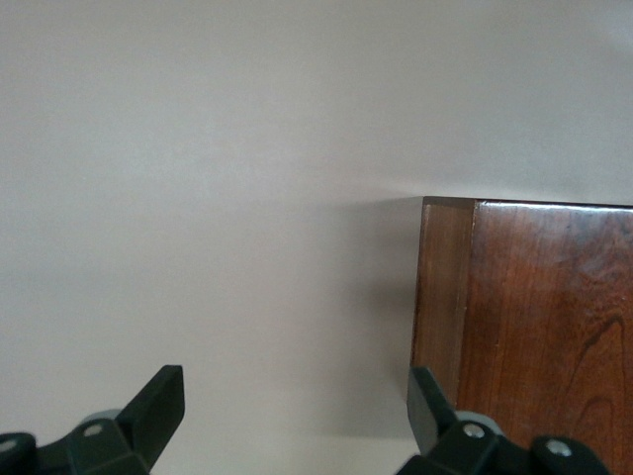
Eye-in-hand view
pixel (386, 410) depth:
63.5cm.
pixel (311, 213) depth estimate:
59.7cm.
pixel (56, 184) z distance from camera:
59.8cm.
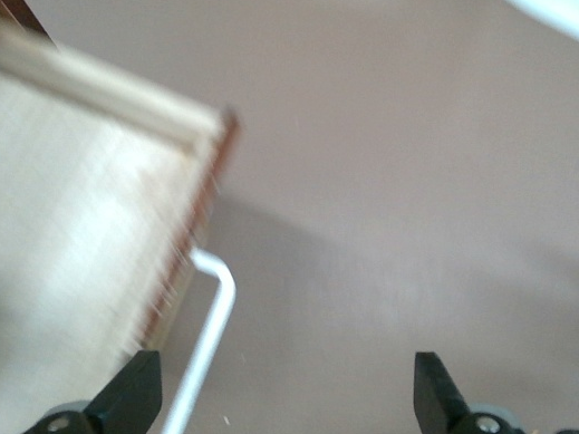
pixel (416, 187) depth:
44.8cm.
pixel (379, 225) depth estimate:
43.6cm.
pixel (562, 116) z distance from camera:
48.7cm.
